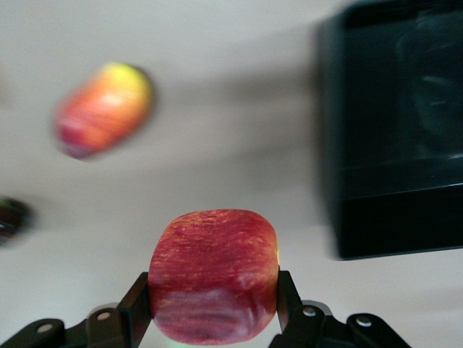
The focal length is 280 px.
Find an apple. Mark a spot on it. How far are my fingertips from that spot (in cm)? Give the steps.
Where the fingertips would meet: pixel (216, 283), depth ≈ 16.4 cm
Apple: pixel (213, 275), depth ≈ 12.7 cm
Ahead = object depth − fingertip depth = 12.7 − 16.4 = -3.7 cm
Right of the fingertips ≈ 0.1 cm
Down from the fingertips ≈ -1.8 cm
Total distance = √(ahead² + right² + down²) = √((-3.7)² + 0.1² + (-1.8)²) = 4.1 cm
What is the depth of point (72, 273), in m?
0.460
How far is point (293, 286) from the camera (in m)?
0.135
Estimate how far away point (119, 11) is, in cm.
28.0
